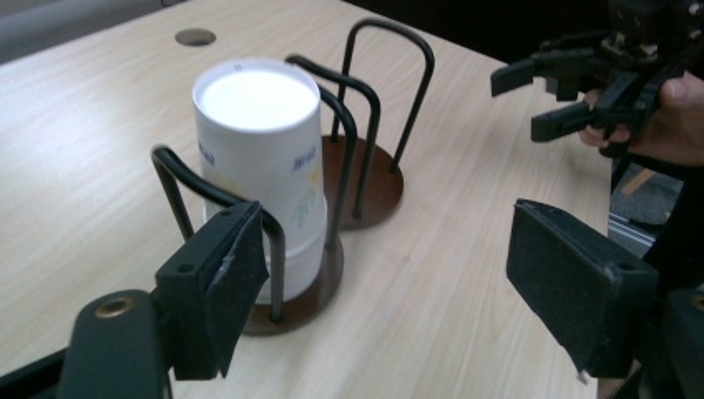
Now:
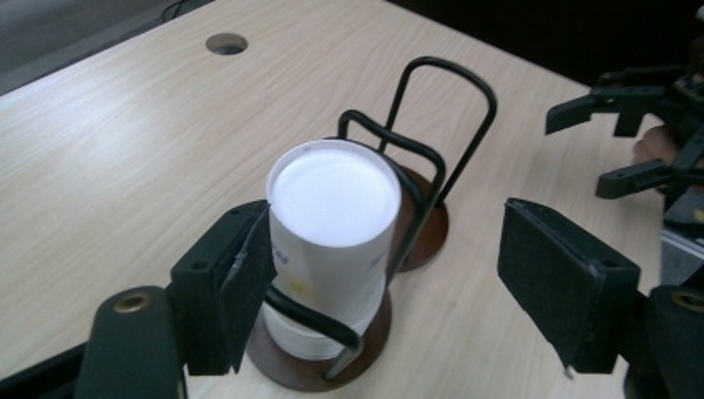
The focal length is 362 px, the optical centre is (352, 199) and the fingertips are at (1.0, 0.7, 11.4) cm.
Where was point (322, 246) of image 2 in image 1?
[241, 133]
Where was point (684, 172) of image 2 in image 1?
[606, 111]
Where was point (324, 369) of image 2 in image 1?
[270, 311]
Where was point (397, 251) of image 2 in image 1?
[341, 193]
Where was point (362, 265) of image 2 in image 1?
[285, 161]
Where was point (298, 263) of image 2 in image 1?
[223, 161]
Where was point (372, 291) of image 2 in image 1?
[305, 208]
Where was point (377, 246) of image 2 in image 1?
[300, 140]
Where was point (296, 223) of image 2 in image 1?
[218, 117]
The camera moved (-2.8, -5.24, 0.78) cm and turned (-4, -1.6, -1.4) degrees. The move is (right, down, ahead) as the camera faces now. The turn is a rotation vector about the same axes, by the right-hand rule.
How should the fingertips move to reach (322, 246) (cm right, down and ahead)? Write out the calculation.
In image 1: (241, 133)
Lens distortion: small
With the camera's turn undone = (241, 133) rotated by (4, 1.6, 1.4) degrees = (252, 105)
Parallax in y = 105 - 246 = -141 px
Pixels from centre = 105 - 199 = -94 px
Depth = (focal length * move down - pixels from centre * move ahead) / parallax = (362 * (-5.24) - (-94) * 0.78) / (-141) = (-1896.88 - (-73.32)) / (-141) = -1823.56 / (-141) = 12.9 cm
Right of the camera = (x - centre x) * depth / focal length = (322 - 352) * 12.9 / 362 = -1.1 cm
Down from the camera = (y - centre y) * depth / focal length = (246 - 199) * 12.9 / 362 = 1.7 cm
From the fingertips = (right, down, depth) - fingertips = (-1.1, 1.7, 12.9) - (1.0, 0.7, 11.4) = (-2.1, 1.0, 1.5) cm
Would closing now pinch that exact spot? maybe
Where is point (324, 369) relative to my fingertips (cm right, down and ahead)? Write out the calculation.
In image 1: (270, 311)
Lens distortion: small
With the camera's turn undone = (270, 311) rotated by (4, 1.6, 1.4) degrees = (280, 281)
Parallax in y = 281 - 369 = -88 px
Pixels from centre = 281 - 199 = 82 px
Depth = (focal length * move down - pixels from centre * move ahead) / parallax = (362 * (-5.24) - 82 * 0.78) / (-88) = (-1896.88 - 63.96) / (-88) = -1960.84 / (-88) = 22.3 cm
Right of the camera = (x - centre x) * depth / focal length = (324 - 352) * 22.3 / 362 = -1.7 cm
Down from the camera = (y - centre y) * depth / focal length = (369 - 199) * 22.3 / 362 = 10.5 cm
From the fingertips = (right, down, depth) - fingertips = (-1.7, 10.5, 22.3) - (1.0, 0.7, 11.4) = (-2.7, 9.8, 10.9) cm
Would closing now pinch that exact spot? no
